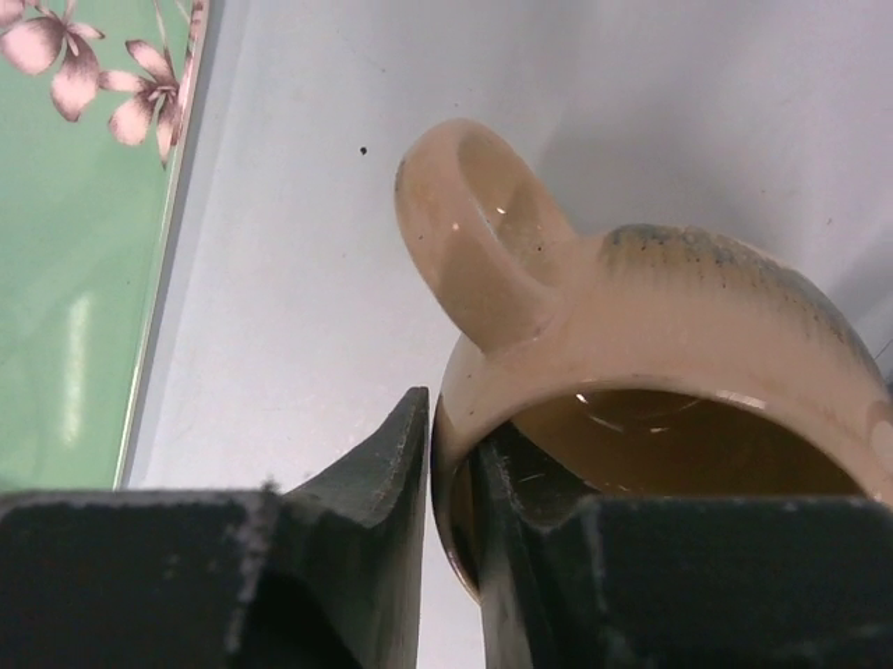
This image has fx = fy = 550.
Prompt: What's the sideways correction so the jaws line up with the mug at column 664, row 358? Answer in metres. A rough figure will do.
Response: right by 0.04 m

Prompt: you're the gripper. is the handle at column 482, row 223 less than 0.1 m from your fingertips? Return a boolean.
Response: true

